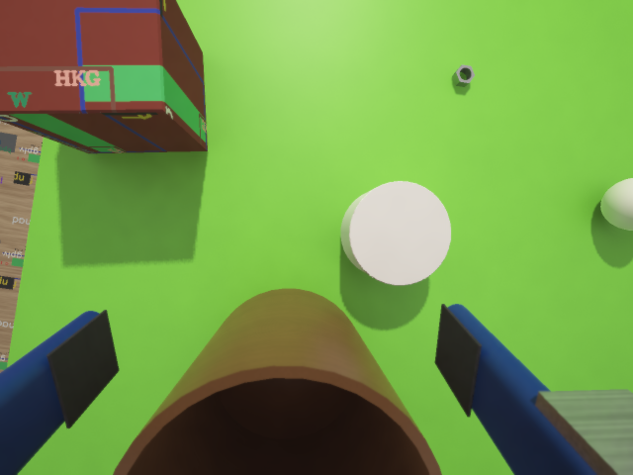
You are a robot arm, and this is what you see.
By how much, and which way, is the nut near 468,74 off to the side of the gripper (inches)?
Estimate: 4.0 in right.
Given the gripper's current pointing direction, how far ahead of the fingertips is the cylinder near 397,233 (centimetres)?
5.5 cm from the fingertips.
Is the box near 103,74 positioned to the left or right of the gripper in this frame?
The box near 103,74? left.
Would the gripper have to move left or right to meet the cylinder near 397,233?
The cylinder near 397,233? right.
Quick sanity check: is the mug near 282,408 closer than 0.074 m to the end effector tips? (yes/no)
no
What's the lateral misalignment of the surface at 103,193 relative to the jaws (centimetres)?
Probably 9.9 cm left.
